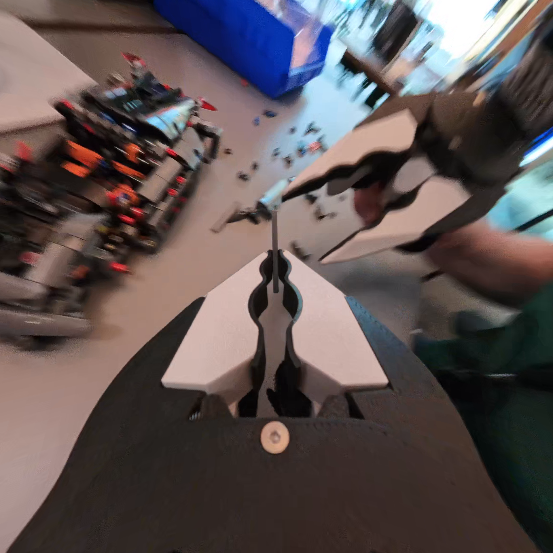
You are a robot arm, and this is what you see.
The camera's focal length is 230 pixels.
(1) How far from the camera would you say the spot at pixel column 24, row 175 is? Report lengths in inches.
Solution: Around 6.0 inches.
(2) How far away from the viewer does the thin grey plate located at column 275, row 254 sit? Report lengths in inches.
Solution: Roughly 5.1 inches.
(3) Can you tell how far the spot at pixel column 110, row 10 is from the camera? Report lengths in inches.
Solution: Close to 14.4 inches.
